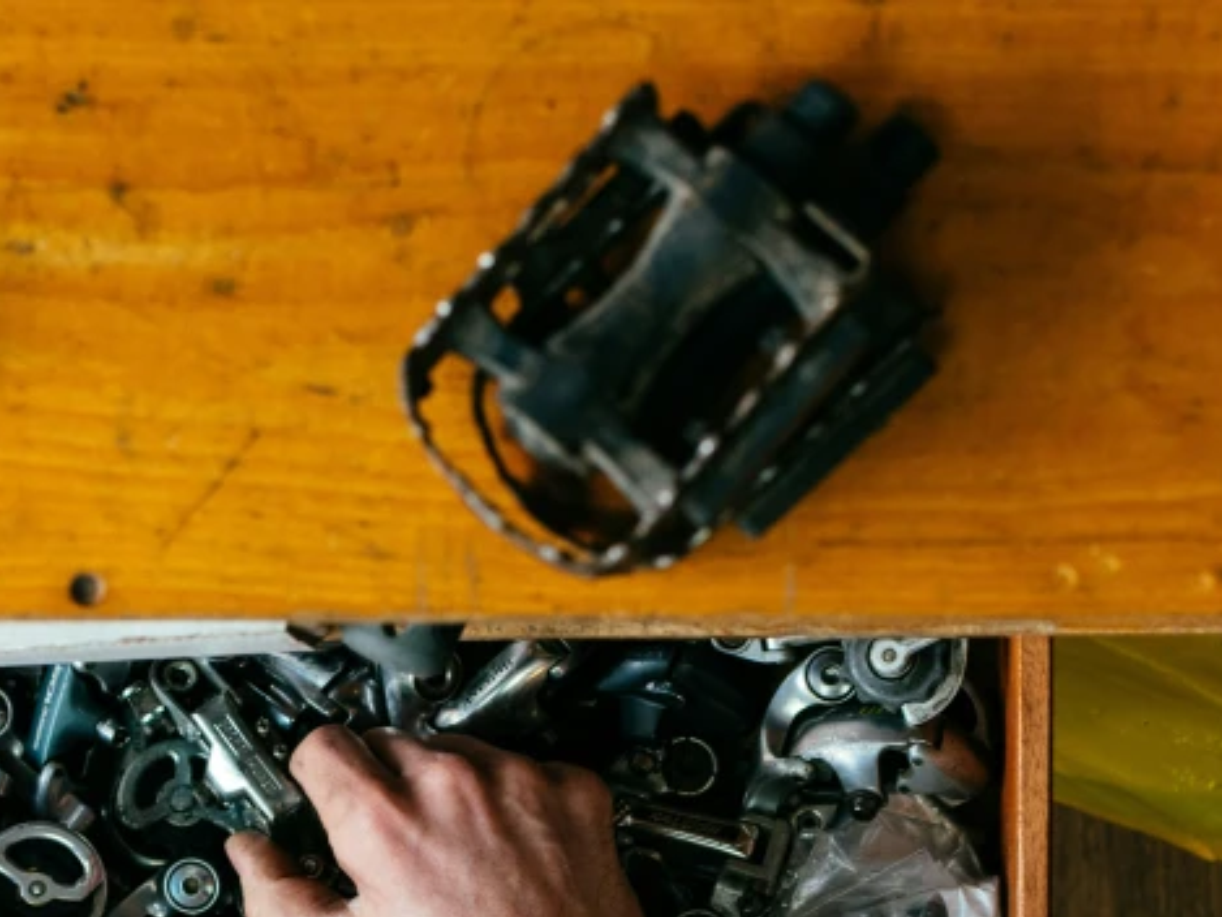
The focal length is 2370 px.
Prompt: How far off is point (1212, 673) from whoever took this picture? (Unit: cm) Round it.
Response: That's 77 centimetres.

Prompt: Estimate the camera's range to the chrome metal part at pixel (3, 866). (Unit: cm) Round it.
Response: The depth is 68 centimetres.

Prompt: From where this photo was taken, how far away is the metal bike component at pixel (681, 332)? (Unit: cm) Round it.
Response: Maybe 49 centimetres.

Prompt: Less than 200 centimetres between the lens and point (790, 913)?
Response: yes

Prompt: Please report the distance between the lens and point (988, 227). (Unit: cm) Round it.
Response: Approximately 51 centimetres.

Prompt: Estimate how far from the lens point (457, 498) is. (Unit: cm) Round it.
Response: Approximately 52 centimetres.

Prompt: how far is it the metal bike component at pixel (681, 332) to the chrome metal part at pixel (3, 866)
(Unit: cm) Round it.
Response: Roughly 29 centimetres.

